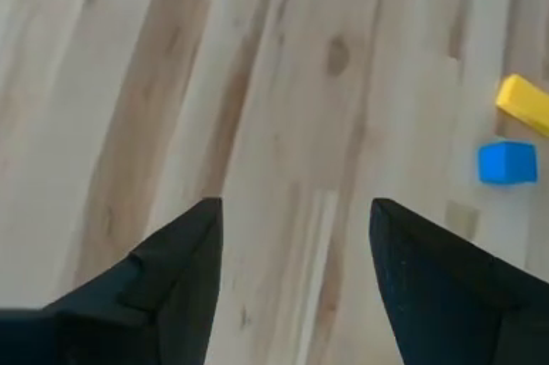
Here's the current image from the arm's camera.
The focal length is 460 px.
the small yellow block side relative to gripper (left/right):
Right
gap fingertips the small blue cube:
31.8 centimetres
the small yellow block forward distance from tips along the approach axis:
29.5 centimetres
